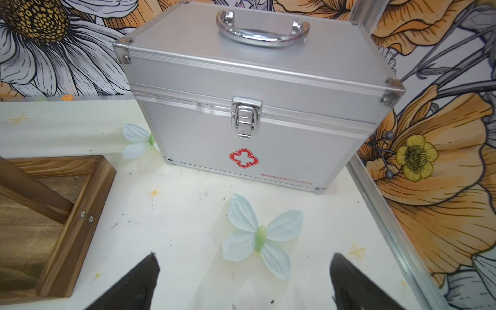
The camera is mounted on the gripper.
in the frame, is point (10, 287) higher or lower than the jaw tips In the frame, point (10, 287) appears lower than the jaw tips.
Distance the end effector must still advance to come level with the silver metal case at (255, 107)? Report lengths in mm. Around 113 millimeters forward.
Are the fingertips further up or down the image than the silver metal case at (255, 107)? The fingertips are further down in the image.
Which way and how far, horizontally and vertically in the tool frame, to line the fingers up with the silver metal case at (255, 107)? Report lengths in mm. To center the silver metal case at (255, 107) on the tool axis, the gripper moves 10 millimeters right and 56 millimeters up.
